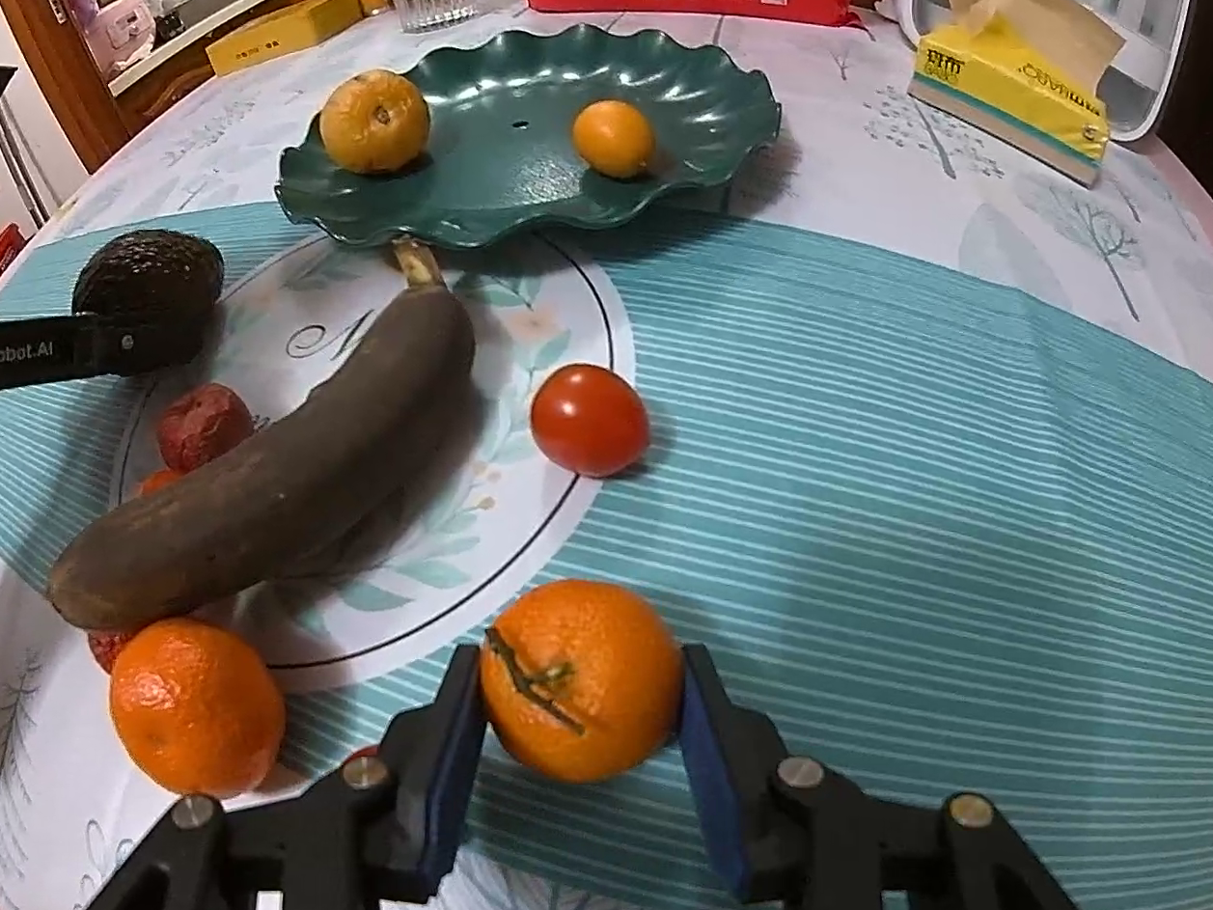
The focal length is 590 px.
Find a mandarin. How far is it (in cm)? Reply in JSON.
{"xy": [580, 678], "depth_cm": 10.2}
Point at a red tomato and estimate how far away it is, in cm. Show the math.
Position in the image: (590, 420)
Endpoints: (534, 393), (646, 449)
Span in pixels = √((646 - 534)² + (449 - 393)²) = 125 px
Real span ≈ 3.1 cm
Depth = focal length × real span / span in pixels = 590 × 3.1 / 125 = 14.6 cm
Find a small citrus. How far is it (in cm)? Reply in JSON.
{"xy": [614, 138], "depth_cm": 19.8}
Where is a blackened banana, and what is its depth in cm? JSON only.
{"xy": [269, 490], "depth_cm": 12.2}
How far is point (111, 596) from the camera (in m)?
0.102
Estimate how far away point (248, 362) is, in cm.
19.6
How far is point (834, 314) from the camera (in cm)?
17.8
